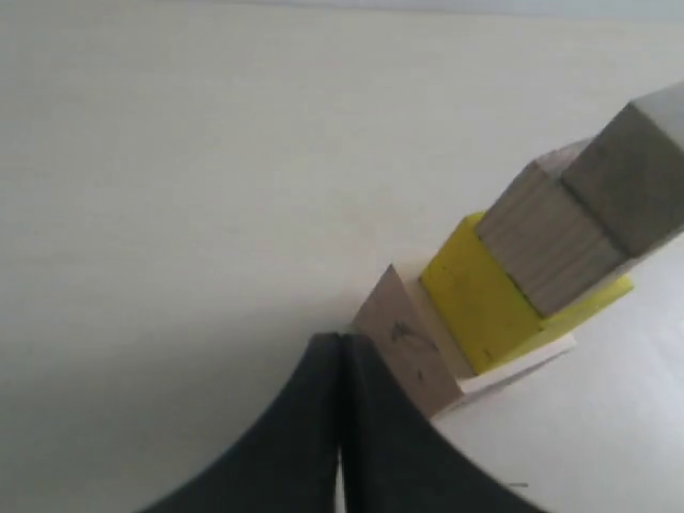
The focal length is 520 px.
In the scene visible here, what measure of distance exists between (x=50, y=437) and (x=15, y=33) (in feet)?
1.087

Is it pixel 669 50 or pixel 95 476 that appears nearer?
pixel 95 476

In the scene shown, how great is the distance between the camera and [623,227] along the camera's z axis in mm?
179

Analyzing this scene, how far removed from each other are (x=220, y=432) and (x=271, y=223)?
0.148 metres

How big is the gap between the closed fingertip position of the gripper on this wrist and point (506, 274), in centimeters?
12.8

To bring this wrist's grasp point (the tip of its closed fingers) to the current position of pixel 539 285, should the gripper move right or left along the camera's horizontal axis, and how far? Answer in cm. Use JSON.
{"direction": "right", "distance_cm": 7.9}

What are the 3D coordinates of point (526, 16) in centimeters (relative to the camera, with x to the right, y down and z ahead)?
(23.2, -26.9, 66.2)

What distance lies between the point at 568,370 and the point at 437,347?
0.160 m

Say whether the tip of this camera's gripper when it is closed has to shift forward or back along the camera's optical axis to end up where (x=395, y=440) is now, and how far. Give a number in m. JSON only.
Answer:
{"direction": "back", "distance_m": 0.045}

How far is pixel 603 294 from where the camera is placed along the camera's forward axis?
9.29 inches

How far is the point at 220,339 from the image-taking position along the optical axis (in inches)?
12.68

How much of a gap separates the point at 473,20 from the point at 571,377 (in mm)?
434

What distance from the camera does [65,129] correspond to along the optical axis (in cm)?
38.5

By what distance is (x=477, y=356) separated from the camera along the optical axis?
0.255m

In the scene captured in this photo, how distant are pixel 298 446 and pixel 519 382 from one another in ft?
1.051

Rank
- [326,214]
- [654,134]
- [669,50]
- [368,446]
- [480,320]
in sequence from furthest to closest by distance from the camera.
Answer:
1. [669,50]
2. [326,214]
3. [480,320]
4. [654,134]
5. [368,446]

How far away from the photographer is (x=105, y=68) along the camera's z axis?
0.432m

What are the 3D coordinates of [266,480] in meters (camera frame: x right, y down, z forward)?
(-0.009, 0.030, 0.064)

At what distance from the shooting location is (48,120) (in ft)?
1.269

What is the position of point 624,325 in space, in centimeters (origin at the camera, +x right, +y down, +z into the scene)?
(22.0, 7.2, 41.1)

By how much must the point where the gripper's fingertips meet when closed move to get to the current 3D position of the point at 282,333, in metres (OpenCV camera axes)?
(-0.038, 0.033, 0.215)

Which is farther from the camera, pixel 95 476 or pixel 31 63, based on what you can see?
pixel 31 63

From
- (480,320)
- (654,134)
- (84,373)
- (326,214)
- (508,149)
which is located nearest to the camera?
(654,134)

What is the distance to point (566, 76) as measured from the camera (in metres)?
0.603

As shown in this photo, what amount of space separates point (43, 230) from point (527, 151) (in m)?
0.412

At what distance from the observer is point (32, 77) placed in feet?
1.336
